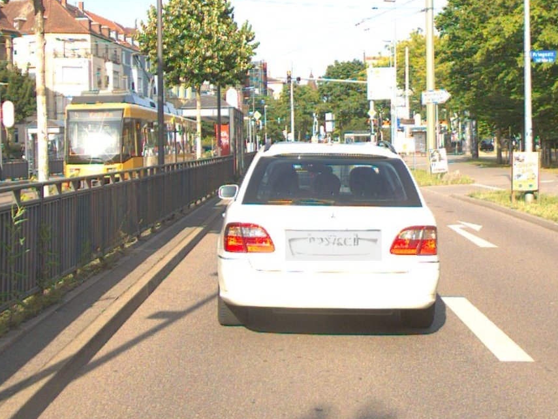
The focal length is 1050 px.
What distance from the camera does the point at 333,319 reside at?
29.3 ft

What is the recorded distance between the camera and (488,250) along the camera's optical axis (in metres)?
14.8

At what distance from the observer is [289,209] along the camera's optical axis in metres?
7.59

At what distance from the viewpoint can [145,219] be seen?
15.0 metres

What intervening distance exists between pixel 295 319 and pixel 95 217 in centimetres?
320

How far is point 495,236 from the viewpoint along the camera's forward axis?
16.9 m

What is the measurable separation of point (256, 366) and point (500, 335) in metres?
2.24

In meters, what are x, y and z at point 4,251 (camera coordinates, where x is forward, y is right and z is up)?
(7.69, -1.99, -0.29)

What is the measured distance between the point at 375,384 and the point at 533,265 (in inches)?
264

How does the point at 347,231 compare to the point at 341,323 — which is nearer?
the point at 347,231

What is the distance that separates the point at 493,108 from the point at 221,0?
93.3 feet

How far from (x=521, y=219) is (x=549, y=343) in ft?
41.5

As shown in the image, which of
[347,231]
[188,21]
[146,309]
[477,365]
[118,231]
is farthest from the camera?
[188,21]

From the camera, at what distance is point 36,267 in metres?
8.66

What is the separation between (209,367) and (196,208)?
14967mm

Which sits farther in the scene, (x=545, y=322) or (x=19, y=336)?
(x=545, y=322)

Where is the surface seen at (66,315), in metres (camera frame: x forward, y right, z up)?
(8.51, -1.70, -0.80)

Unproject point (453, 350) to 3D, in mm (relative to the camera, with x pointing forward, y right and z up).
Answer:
(7900, 1300, -997)

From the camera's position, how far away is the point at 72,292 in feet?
30.9

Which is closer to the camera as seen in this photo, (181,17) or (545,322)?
(545,322)

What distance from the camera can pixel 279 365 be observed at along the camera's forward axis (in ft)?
23.8

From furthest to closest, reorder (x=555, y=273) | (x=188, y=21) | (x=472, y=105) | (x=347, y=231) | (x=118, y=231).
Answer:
1. (x=472, y=105)
2. (x=188, y=21)
3. (x=555, y=273)
4. (x=118, y=231)
5. (x=347, y=231)

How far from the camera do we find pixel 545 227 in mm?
18867
